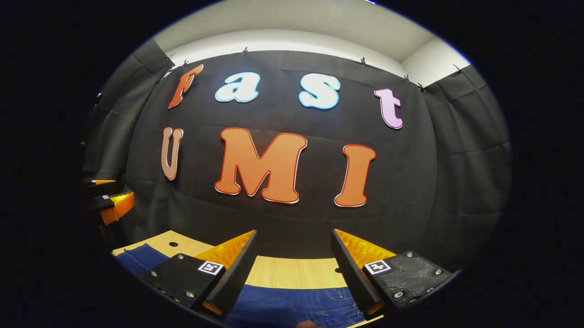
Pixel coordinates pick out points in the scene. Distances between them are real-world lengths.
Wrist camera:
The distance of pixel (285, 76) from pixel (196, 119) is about 50.9 cm.
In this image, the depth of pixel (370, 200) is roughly 63.8 cm.
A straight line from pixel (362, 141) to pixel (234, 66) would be 83.9 cm long.
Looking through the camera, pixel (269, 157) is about 59.8 cm away.
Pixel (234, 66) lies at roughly 58.7 cm from the camera.
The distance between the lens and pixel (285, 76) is 61.2 cm.
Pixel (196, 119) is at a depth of 57.2 cm.
